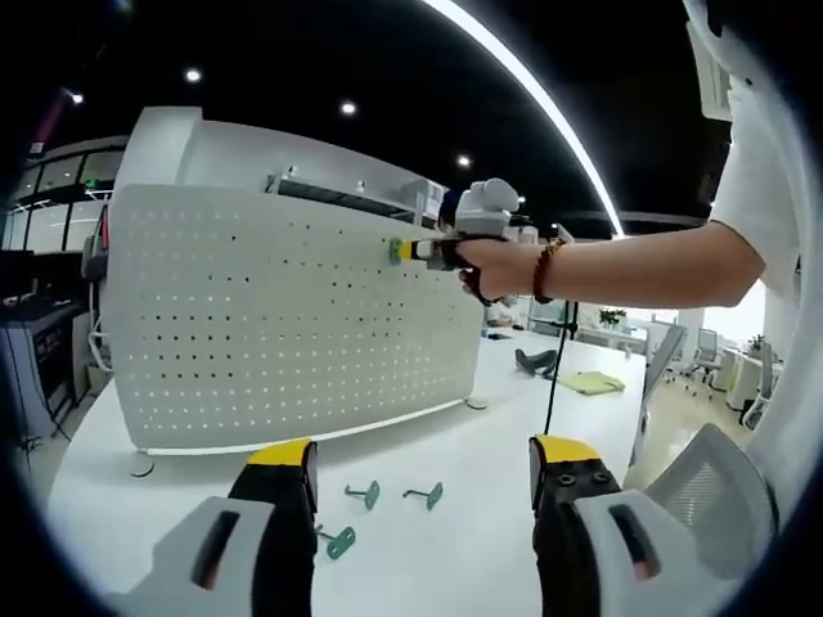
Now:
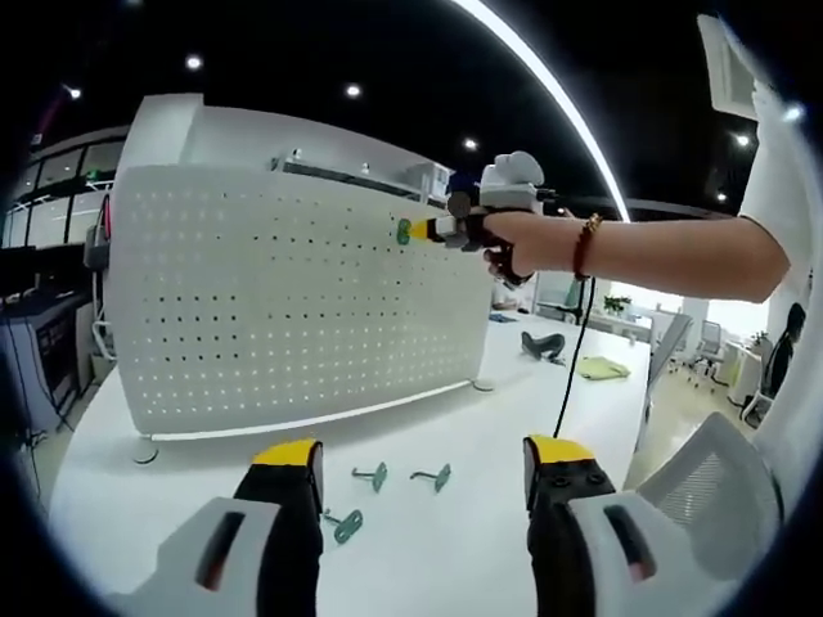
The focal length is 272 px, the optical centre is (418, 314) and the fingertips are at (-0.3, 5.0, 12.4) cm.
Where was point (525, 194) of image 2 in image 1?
[497, 222]
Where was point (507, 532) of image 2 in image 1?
[503, 544]
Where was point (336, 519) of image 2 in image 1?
[329, 536]
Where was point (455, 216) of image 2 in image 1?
[434, 241]
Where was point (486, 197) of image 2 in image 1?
[461, 223]
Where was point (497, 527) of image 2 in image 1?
[493, 540]
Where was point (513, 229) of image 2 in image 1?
[481, 255]
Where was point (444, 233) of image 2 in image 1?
[424, 256]
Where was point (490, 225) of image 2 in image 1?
[462, 251]
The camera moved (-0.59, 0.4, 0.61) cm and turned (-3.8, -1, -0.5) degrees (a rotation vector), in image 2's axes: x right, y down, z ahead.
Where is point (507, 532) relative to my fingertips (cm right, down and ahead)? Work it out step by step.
Same point in image 1: (503, 544)
Lens distortion: too large to triangulate
Depth ≈ 21.3 cm
Right of the camera ≈ 9.7 cm
Down from the camera ≈ 23.8 cm
From the fingertips = (right, down, depth) - fingertips = (9.7, 23.8, 21.3) - (-0.3, 5.0, 12.4) = (10.0, 18.8, 8.9) cm
Between the fingers? no
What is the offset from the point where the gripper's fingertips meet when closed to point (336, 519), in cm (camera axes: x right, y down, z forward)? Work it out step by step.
Same point in image 1: (329, 536)
Lens distortion: too large to triangulate
Depth ≈ 21.4 cm
Right of the camera ≈ -8.5 cm
Down from the camera ≈ 21.3 cm
From the fingertips = (right, down, depth) - fingertips = (-8.5, 21.3, 21.4) - (-0.3, 5.0, 12.4) = (-8.2, 16.3, 9.0) cm
Between the fingers? no
